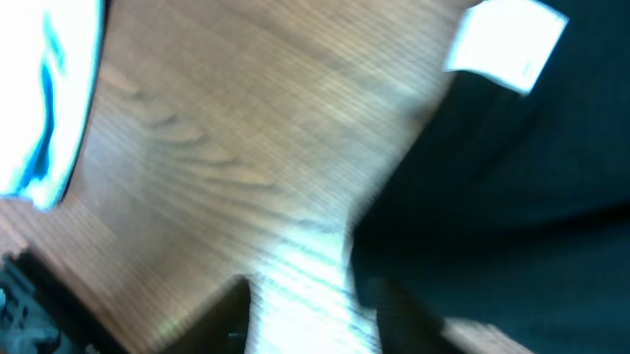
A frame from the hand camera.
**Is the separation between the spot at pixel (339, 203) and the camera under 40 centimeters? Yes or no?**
yes

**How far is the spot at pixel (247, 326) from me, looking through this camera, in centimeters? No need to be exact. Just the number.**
8

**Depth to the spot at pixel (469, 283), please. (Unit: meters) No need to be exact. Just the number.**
0.18

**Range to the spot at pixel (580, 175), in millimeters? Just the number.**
156

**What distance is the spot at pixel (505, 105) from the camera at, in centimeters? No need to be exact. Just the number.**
16

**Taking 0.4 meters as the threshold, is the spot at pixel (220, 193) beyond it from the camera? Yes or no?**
no

